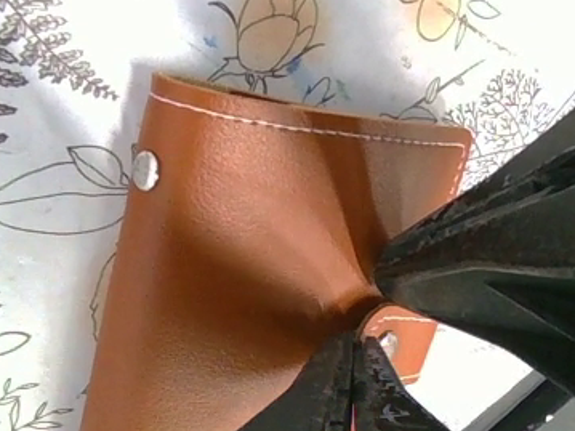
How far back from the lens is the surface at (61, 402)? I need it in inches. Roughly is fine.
6

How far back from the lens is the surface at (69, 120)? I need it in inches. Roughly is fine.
5

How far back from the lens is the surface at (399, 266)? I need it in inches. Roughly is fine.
5

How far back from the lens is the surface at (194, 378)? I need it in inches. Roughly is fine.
5

